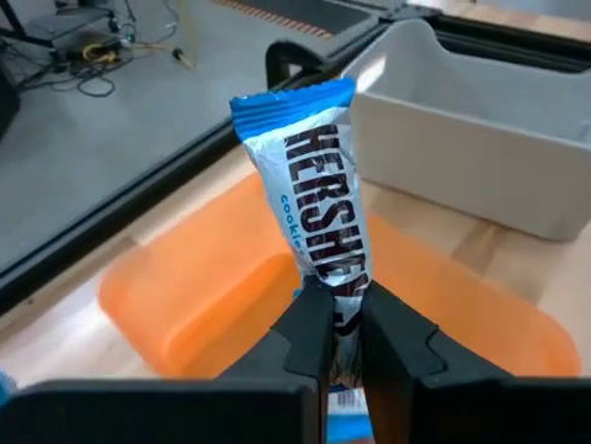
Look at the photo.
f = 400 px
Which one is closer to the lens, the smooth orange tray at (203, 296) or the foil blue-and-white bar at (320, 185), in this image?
the foil blue-and-white bar

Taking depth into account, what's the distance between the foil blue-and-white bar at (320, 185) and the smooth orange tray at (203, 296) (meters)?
roughly 0.182 m

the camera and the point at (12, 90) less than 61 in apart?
no

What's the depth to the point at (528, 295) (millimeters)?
roughly 243 mm

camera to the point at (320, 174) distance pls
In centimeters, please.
roughly 9.1 cm

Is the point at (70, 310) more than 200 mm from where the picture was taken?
yes

